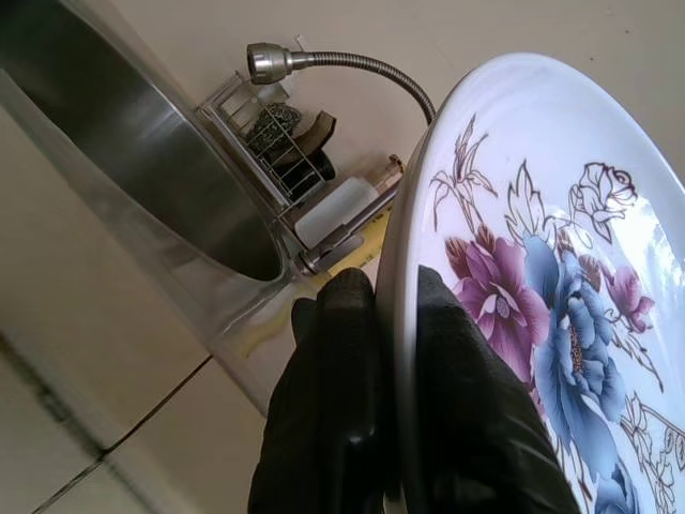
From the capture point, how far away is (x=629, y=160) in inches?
7.10

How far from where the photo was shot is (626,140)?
0.18 metres

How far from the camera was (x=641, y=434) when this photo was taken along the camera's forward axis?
152 mm

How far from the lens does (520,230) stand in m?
0.15

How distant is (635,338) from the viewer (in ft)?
0.56

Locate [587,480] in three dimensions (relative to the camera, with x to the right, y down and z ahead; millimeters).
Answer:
(75, 70, 132)

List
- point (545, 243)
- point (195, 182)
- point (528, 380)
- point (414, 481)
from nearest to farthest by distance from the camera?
point (414, 481) → point (528, 380) → point (545, 243) → point (195, 182)

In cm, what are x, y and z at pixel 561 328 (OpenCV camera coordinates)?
(7.4, 2.6, 14.6)

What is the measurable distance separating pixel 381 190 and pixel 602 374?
1.753 ft

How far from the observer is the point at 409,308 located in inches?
2.80

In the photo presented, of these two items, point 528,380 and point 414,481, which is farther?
point 528,380

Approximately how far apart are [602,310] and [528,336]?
0.05m

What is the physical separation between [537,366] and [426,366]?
83 millimetres

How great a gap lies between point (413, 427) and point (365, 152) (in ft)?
2.22

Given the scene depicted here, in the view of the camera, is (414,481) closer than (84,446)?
Yes

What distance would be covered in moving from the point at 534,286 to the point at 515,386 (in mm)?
91

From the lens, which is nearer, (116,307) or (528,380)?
(528,380)

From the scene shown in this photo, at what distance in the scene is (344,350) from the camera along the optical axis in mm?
64

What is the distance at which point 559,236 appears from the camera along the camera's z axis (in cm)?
16.3

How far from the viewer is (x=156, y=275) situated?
21.2cm

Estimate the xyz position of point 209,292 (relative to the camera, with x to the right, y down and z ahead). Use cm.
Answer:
(-8.0, 2.5, 26.0)

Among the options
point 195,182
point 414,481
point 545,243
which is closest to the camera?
point 414,481

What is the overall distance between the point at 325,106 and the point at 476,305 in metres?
0.64
